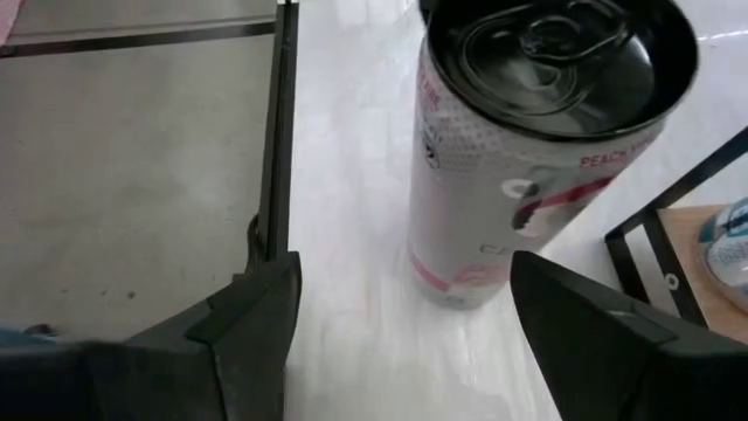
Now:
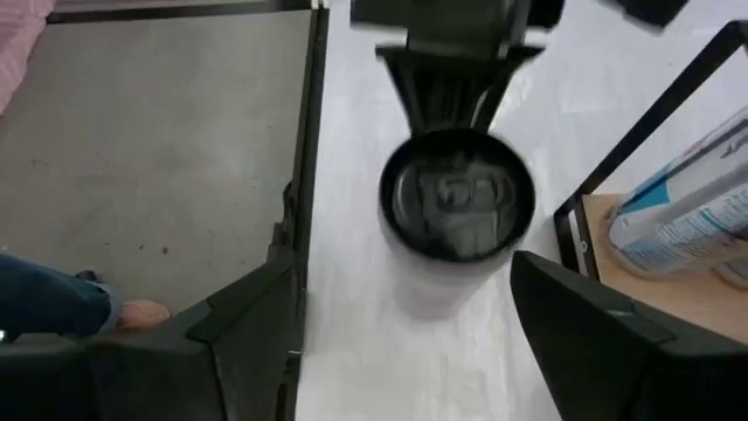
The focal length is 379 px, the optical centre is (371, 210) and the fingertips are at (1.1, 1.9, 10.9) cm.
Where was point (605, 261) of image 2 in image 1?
[716, 302]
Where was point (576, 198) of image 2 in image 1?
[646, 215]
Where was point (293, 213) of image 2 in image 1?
[262, 254]
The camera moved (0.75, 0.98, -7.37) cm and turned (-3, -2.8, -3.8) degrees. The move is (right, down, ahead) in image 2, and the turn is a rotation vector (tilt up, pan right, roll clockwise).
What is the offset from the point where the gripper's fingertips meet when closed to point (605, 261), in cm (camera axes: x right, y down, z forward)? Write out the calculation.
In image 1: (716, 302)
Lens distortion: small
Corrected for the turn = (716, 302) rotated by (3, 2.8, 3.8) degrees = (740, 309)
Disparity in x = 740 - 605 = 135 px
Pixels from centre = 740 - 371 = 369 px
Depth = (focal length * move right - pixels from centre * move ahead) / disparity = (379 * 0.75 - 369 * (-7.37)) / 135 = (284.25 - (-2719.53)) / 135 = 3003.78 / 135 = 22.3 cm
Right of the camera ≈ 14.0 cm
Down from the camera ≈ 3.0 cm
Offset = (right, down, depth) - fingertips = (14.0, 3.0, 22.3) - (1.1, 1.9, 10.9) = (12.9, 1.1, 11.4) cm
Between the fingers? no
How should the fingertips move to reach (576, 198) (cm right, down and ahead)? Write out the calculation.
In image 1: (646, 215)
Lens distortion: small
Corrected for the turn = (646, 215) rotated by (3, 2.8, 3.8) degrees = (675, 215)
Disparity in x = 675 - 576 = 99 px
Pixels from centre = 675 - 371 = 304 px
Depth = (focal length * move right - pixels from centre * move ahead) / disparity = (379 * 0.75 - 304 * (-7.37)) / 99 = (284.25 - (-2240.48)) / 99 = 2524.73 / 99 = 25.5 cm
Right of the camera = (x - centre x) * depth / focal length = (576 - 371) * 25.5 / 379 = 13.8 cm
Down from the camera = (y - centre y) * depth / focal length = (198 - 210) * 25.5 / 379 = -0.8 cm
Offset = (right, down, depth) - fingertips = (13.8, -0.8, 25.5) - (1.1, 1.9, 10.9) = (12.7, -2.7, 14.6) cm
Between the fingers? no
